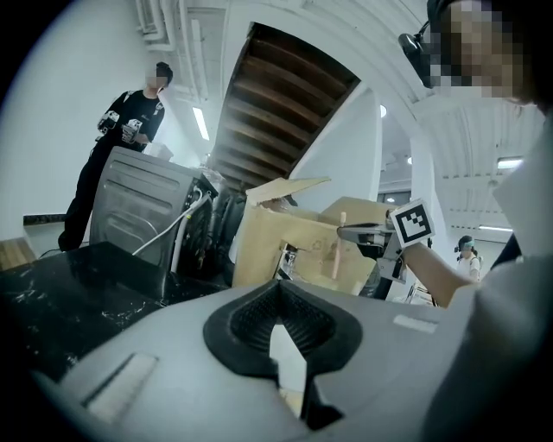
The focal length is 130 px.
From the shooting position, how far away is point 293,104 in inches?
47.69

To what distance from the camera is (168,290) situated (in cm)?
19.9

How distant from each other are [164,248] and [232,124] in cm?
164.8

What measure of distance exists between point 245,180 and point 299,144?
99.9cm

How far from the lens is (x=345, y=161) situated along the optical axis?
1.080 metres

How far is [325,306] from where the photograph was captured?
6.6 cm

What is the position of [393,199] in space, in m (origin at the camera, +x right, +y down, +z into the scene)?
(4.718, -0.784, 4.286)

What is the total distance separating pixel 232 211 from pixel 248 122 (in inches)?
50.44

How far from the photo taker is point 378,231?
214mm

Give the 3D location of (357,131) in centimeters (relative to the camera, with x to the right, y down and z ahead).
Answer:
(75.6, -83.8, 99.7)

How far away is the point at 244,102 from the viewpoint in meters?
1.228

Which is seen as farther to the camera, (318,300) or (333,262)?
(333,262)

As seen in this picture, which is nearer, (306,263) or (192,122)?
(306,263)

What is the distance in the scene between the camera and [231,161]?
181.7 cm

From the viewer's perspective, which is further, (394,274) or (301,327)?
(394,274)

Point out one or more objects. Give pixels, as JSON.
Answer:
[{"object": "toothbrush", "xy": [336, 259]}, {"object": "person", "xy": [130, 129]}]

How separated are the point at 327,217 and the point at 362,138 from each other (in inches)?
31.71

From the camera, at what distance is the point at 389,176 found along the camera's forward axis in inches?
155.65
